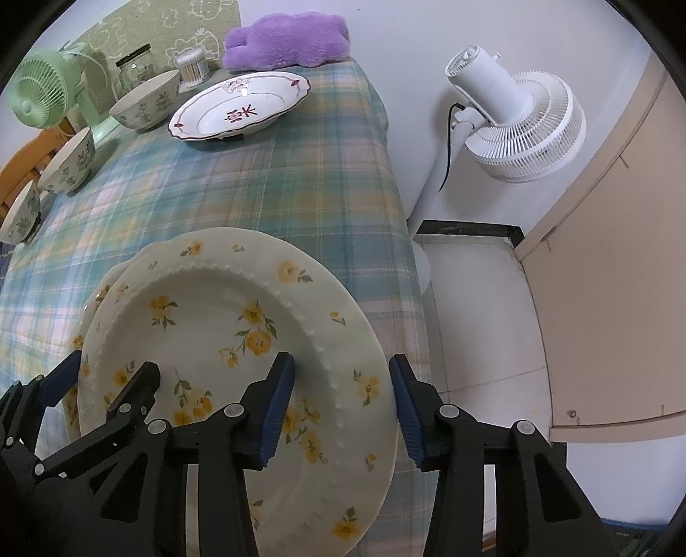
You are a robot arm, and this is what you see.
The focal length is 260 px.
[request] What distance separates the point at column 551, row 396 from the camera? Report lengths in inches. Return JSON.
[reply] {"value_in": 30.9}
[request] Report the depth value at the point at column 250, row 352. Report lengths in inches. Return JSON.
[reply] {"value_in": 5.3}
[request] Which object has the greater depth, the point at column 500, row 146 or the point at column 341, row 304? Return JSON.
[reply] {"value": "point at column 500, row 146"}
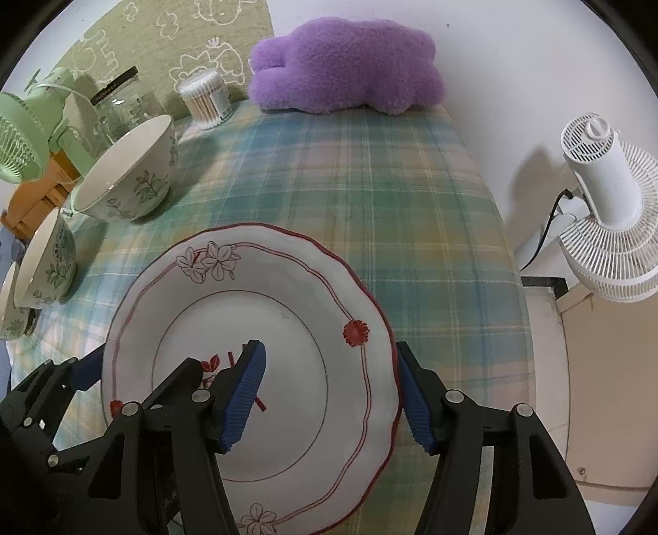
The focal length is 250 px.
[request] What distance separates the point at column 290, row 227 from the camera? Report lengths in inches. Return JSON.
[reply] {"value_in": 6.8}
[request] Report the depth value at the point at column 382, row 424. Report lengths in inches. Return JSON.
[reply] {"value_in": 3.6}
[request] Which object has the greater depth, the point at column 369, row 205 or the point at column 433, row 114? Return JSON.
[reply] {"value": "point at column 433, row 114"}
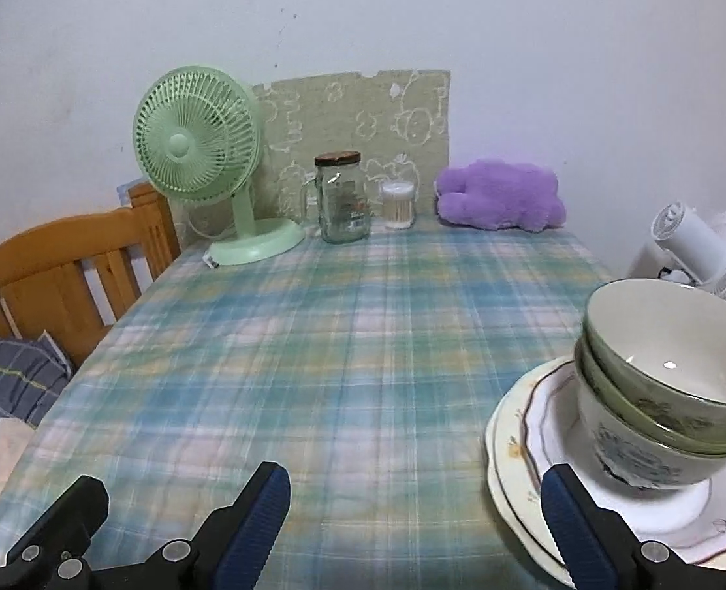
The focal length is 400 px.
[request] What distance separates the point at column 274, row 203 from the camera? Report lengths in inches. Return JSON.
[reply] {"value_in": 29.7}
[request] Report the depth value at the point at column 407, row 399. Report lengths in inches. Return JSON.
[reply] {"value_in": 12.5}
[request] Which object has the greater depth, the point at column 640, row 380 or the point at column 410, row 384? Return JSON.
[reply] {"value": "point at column 410, row 384"}
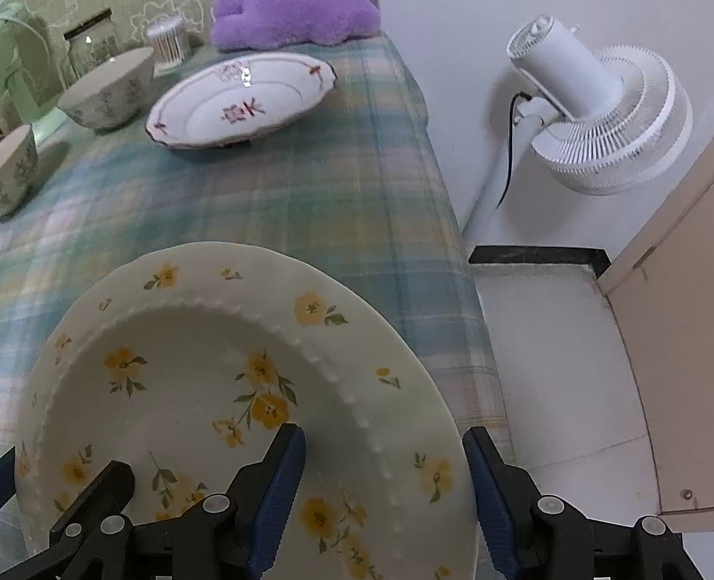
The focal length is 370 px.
[request] What distance separates the point at column 158, row 412 from the camera? Report lengths in inches. Return JSON.
[reply] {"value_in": 5.2}
[request] Report the depth value at the point at column 648, row 339. Report lengths in inches. Return JSON.
[reply] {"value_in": 33.1}
[request] Which object has the greater depth, the point at column 523, row 207 or the point at column 504, row 489? Return JSON.
[reply] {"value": "point at column 523, row 207"}
